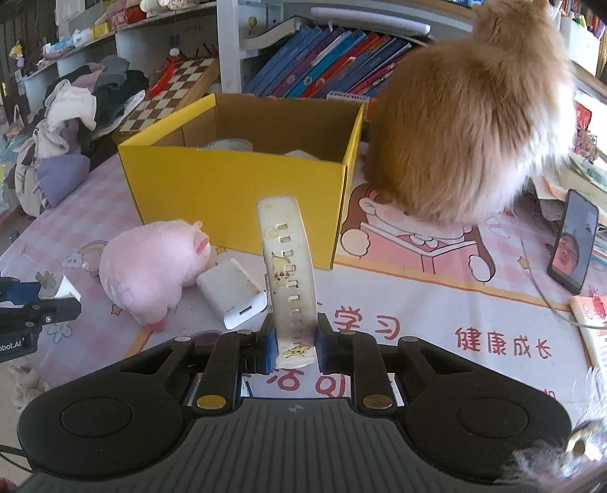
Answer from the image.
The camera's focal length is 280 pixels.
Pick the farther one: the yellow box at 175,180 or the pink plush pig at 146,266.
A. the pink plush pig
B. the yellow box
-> B
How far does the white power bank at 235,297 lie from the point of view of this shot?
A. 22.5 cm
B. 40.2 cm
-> A
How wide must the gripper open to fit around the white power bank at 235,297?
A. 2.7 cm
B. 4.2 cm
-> B
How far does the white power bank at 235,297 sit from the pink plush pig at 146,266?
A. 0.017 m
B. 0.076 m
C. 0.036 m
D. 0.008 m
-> B
